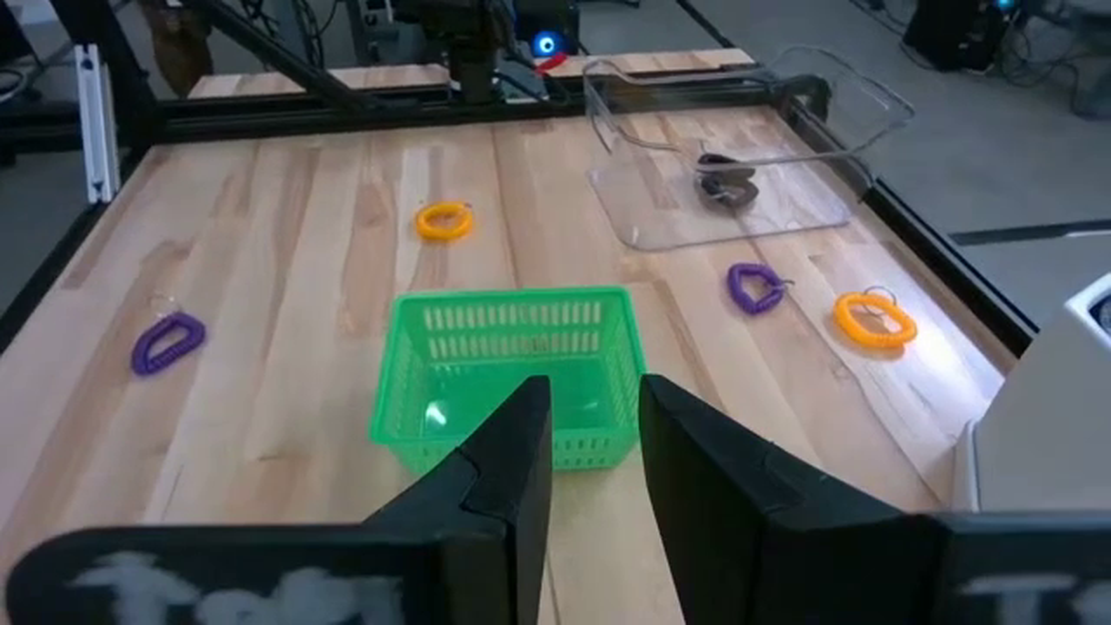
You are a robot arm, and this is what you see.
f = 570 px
<question>Is the purple keychain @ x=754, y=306 too wide to grasp if the fingers open to 0.96 in?</question>
<answer>Yes.</answer>
<question>The green basket @ x=476, y=339 is fixed in place; which horizontal direction should the purple keychain be shifted to reach it?</question>
<answer>left</answer>
